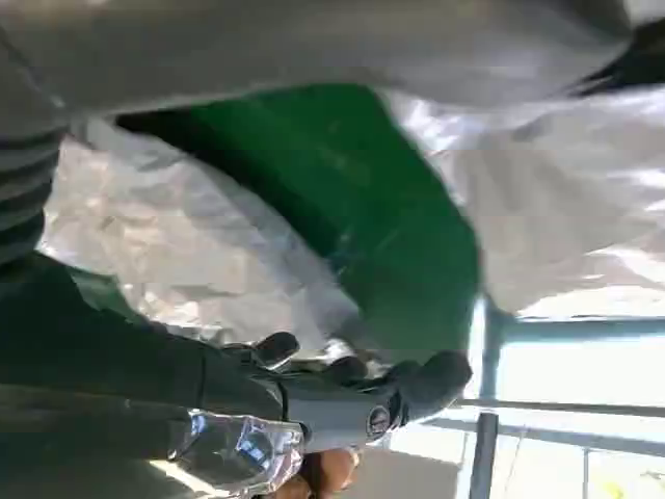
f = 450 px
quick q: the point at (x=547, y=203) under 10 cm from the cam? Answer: no
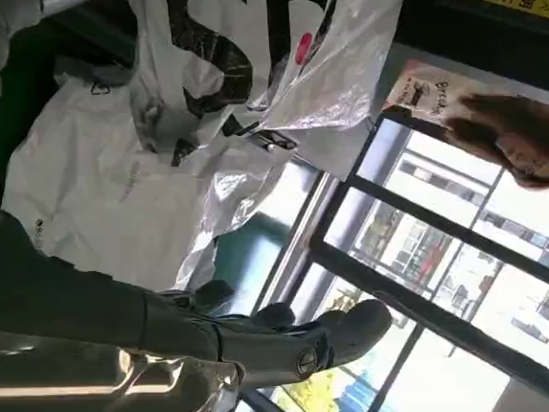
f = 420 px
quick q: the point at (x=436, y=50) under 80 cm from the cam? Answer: yes
